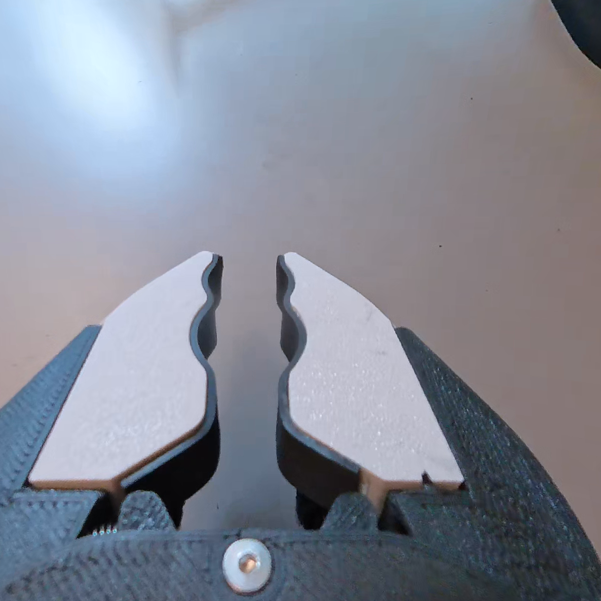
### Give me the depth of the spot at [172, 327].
9.1 centimetres

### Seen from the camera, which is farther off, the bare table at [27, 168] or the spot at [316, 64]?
The spot at [316, 64]

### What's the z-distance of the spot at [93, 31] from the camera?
22.2 centimetres

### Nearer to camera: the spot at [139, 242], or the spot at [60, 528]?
The spot at [60, 528]

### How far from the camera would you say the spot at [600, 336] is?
20.4 centimetres

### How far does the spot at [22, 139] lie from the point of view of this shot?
19.1 centimetres

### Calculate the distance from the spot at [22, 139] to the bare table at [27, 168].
2.0 centimetres

